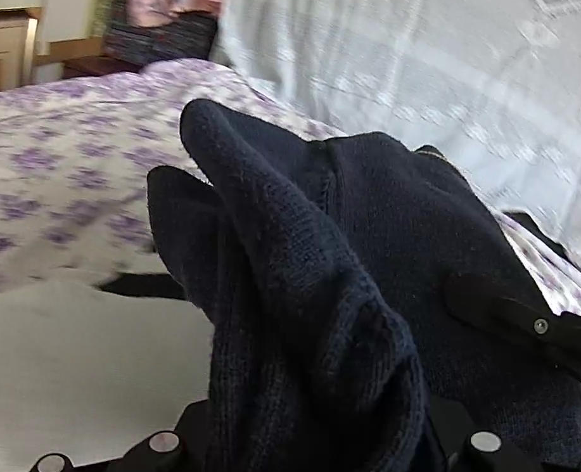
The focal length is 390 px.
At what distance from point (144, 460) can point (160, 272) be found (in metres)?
0.250

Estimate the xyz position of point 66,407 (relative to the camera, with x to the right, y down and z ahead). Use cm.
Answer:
(-13.7, 9.8, 18.9)

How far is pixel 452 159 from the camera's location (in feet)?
2.700

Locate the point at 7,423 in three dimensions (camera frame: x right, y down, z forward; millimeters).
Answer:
(-170, 103, 163)

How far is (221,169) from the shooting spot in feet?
0.391

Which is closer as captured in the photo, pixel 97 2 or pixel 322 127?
pixel 322 127

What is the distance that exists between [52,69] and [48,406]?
1434mm

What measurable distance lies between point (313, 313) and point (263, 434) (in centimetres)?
3.0

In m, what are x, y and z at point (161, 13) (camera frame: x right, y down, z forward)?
(-0.442, -0.751, 1.106)

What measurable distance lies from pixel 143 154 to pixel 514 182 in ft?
2.486

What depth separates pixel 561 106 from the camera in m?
0.670

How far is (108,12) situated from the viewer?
3.984 feet

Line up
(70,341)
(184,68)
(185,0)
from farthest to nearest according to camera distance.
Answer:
1. (185,0)
2. (184,68)
3. (70,341)

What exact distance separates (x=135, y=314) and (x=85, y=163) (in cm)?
29.3

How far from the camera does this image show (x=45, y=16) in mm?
1003

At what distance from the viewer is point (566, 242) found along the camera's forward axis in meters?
0.749

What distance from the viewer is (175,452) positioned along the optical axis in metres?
0.072

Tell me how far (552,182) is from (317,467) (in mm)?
899

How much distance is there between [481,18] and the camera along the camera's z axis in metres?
0.673

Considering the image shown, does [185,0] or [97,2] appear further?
[97,2]

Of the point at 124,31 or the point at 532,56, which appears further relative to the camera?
the point at 124,31

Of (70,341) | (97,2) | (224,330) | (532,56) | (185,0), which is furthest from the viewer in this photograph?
(97,2)

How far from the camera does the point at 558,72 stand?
2.117ft
